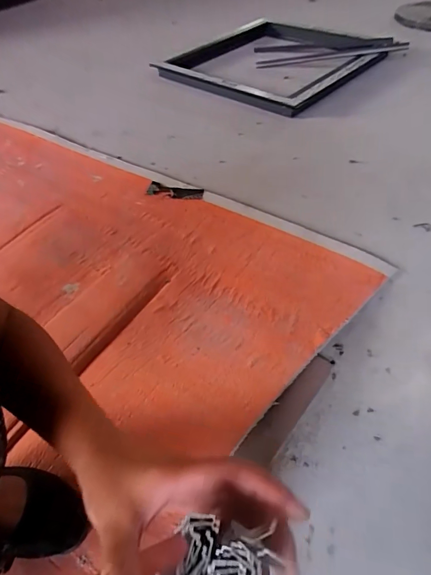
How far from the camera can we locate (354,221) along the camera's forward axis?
2.971 feet

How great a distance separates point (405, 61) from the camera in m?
1.546

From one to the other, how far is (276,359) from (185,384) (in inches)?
6.04

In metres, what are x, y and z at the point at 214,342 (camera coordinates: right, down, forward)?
(-0.002, 0.097, 0.667)

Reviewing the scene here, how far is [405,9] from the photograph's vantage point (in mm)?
1990

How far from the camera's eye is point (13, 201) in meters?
1.057

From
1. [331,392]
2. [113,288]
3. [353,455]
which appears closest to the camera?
[353,455]

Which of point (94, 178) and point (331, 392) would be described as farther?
point (94, 178)

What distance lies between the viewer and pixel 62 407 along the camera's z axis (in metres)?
0.316

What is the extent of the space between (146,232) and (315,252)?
0.393 m

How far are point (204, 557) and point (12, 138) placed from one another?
1.450 meters

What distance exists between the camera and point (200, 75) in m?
1.453

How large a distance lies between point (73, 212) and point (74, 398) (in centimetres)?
74.9

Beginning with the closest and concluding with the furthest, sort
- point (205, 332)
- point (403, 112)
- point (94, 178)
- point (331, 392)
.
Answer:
point (331, 392)
point (205, 332)
point (94, 178)
point (403, 112)

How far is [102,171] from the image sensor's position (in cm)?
109.7

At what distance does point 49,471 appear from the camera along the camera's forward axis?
1.768ft

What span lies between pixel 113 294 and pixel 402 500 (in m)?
0.591

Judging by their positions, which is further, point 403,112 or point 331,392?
point 403,112

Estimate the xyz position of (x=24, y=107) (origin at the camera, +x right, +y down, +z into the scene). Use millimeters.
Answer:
(-772, -728, 1528)

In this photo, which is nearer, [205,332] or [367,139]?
[205,332]

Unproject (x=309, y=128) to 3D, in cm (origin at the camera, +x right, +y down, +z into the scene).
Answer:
(32.3, -54.5, 129.6)

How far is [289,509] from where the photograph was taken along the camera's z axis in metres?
0.211

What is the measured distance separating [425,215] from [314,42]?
3.881 feet
